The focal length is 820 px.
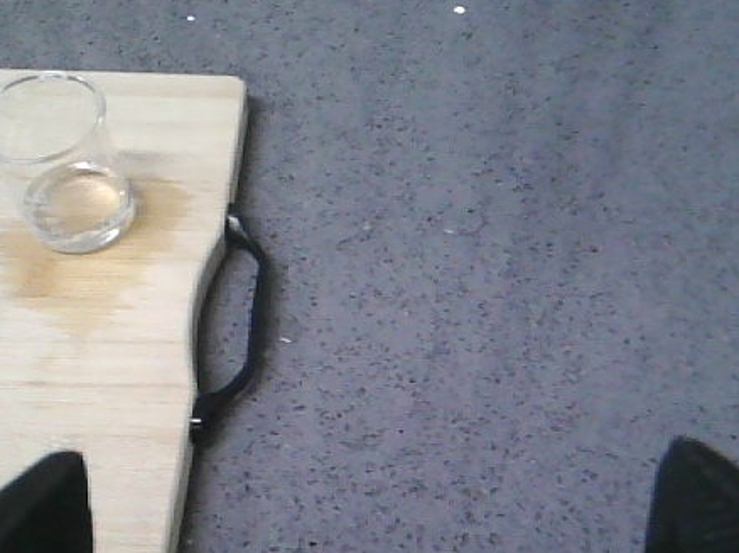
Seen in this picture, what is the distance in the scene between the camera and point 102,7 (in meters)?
0.478

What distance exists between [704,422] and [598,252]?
90mm

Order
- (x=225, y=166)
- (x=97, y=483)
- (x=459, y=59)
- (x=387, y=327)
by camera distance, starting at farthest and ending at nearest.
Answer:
1. (x=459, y=59)
2. (x=225, y=166)
3. (x=387, y=327)
4. (x=97, y=483)

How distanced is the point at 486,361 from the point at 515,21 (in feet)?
0.749

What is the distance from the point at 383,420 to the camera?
0.328 metres

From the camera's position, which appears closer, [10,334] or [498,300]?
[10,334]

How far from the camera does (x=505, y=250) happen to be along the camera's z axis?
0.379 meters

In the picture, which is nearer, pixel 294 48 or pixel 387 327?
pixel 387 327

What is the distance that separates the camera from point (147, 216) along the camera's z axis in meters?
0.365

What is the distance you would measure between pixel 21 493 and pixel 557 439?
0.256m

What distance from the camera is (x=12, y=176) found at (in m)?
0.319

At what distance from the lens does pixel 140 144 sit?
39.1 centimetres

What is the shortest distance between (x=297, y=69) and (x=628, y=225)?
0.193m

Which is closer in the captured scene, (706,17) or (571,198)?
(571,198)

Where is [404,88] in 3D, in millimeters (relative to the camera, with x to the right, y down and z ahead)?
(19, -101, 442)

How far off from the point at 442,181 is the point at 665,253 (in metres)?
0.109

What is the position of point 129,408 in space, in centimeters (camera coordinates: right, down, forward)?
(-9.0, 4.9, 31.1)

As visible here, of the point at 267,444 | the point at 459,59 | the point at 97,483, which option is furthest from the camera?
the point at 459,59

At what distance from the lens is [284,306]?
360 millimetres

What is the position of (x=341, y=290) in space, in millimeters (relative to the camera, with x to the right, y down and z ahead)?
(-12, 6, 364)

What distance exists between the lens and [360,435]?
32.4 centimetres

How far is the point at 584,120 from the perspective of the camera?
1.408 ft

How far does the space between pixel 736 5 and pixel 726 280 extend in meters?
0.206
